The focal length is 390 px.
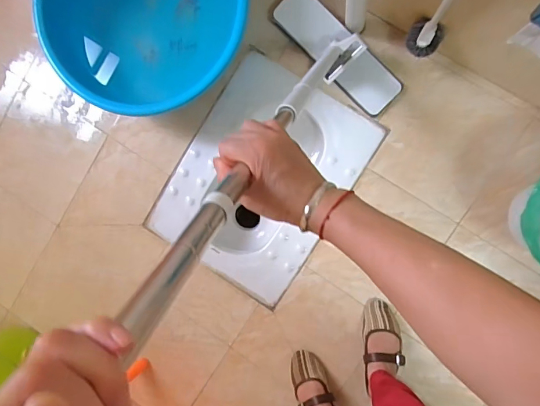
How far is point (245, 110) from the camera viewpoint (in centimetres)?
105.5

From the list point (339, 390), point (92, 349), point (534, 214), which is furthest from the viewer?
point (339, 390)

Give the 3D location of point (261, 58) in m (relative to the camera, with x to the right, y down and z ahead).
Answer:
(-0.023, -0.373, 1.013)

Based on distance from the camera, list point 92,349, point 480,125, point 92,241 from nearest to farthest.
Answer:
point 92,349
point 480,125
point 92,241

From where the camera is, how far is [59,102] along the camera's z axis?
1.12 m

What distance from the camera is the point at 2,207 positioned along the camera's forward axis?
1.19 meters

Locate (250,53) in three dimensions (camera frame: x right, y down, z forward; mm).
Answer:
(-50, -384, 1010)

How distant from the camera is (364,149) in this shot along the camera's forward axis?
991 mm

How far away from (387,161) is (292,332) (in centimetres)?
51.0

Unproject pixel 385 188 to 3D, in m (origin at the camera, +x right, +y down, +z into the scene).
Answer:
(0.288, -0.036, 0.980)

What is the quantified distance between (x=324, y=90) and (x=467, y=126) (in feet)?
1.15

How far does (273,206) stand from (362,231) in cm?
8.6

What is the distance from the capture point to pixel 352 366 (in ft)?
3.31

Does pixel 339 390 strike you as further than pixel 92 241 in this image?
No

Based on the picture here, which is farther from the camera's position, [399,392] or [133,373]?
[133,373]

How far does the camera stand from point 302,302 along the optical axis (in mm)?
1042

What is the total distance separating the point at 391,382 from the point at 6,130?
124.0 centimetres

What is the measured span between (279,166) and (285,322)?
0.79 m

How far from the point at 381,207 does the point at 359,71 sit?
33.4cm

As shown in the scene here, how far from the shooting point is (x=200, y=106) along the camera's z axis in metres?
1.04

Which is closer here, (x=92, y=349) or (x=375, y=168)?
(x=92, y=349)

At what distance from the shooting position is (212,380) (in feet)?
3.56

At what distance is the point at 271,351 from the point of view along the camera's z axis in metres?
1.06
